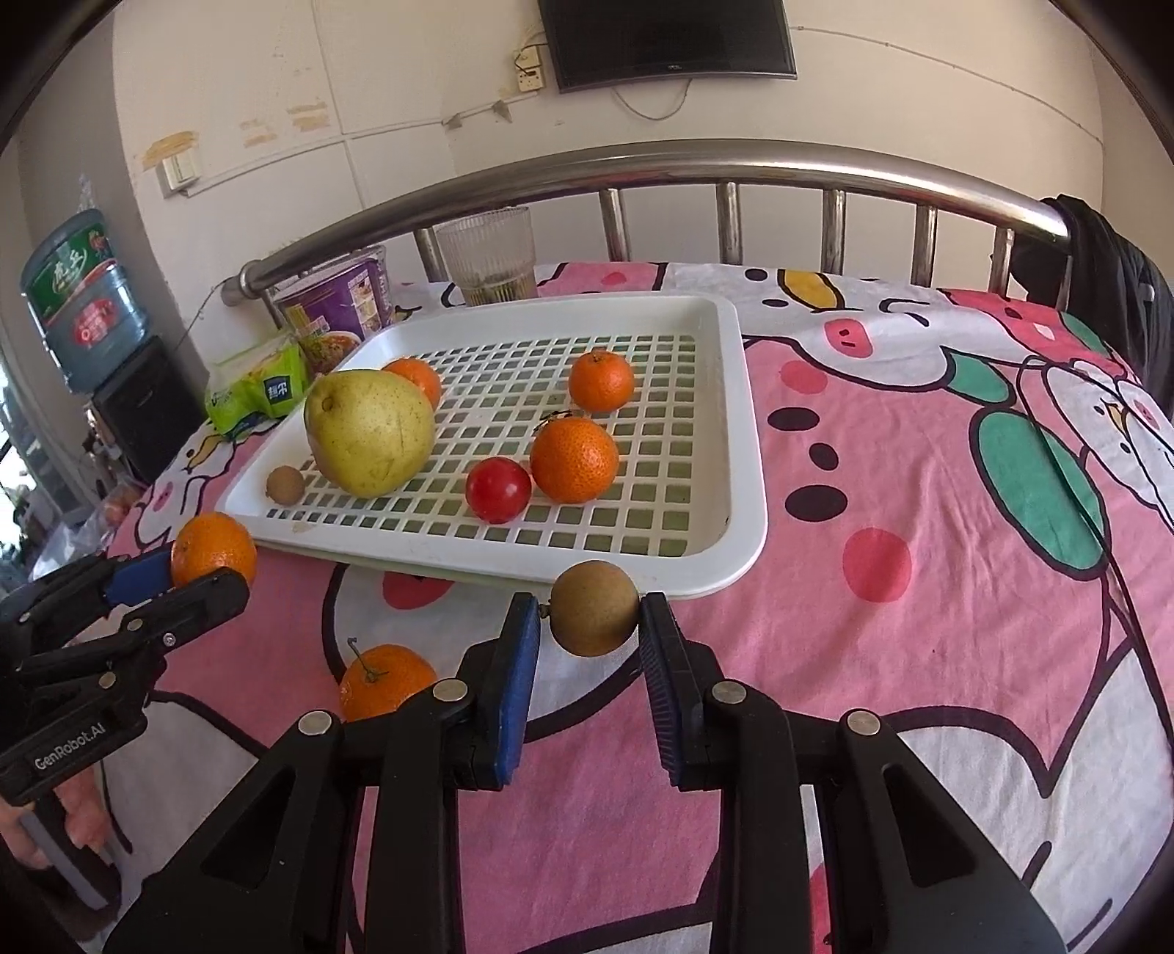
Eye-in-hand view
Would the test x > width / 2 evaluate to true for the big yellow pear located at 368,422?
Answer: no
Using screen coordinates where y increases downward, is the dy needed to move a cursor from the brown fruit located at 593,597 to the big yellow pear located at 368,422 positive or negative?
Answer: negative
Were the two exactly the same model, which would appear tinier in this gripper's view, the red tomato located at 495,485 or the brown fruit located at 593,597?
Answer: the red tomato
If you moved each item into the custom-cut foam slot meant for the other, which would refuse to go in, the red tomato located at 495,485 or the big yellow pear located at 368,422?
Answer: the big yellow pear
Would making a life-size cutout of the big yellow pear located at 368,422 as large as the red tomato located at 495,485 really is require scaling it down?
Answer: yes
